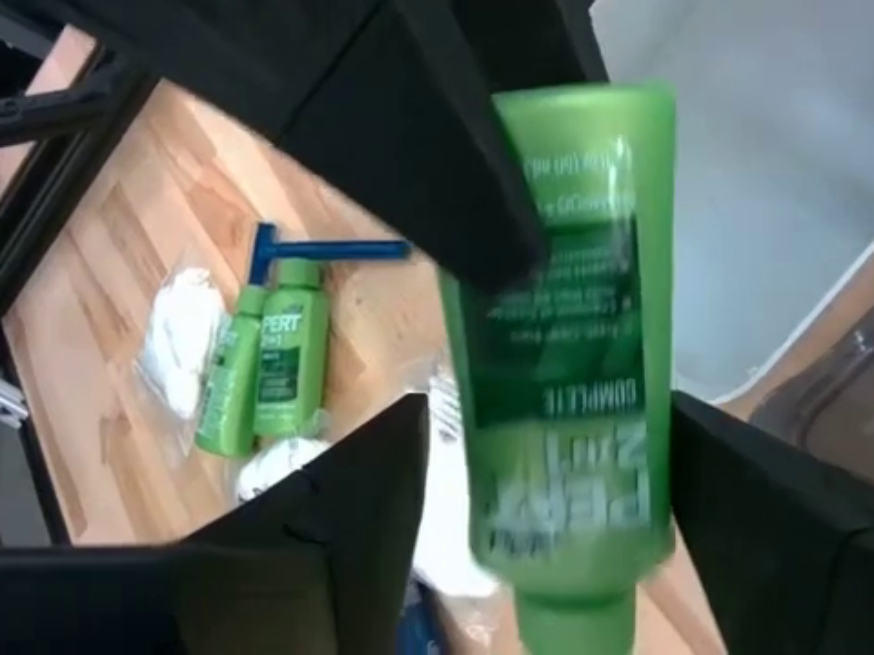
true length of the green bottle @ (292, 357): 4 in.
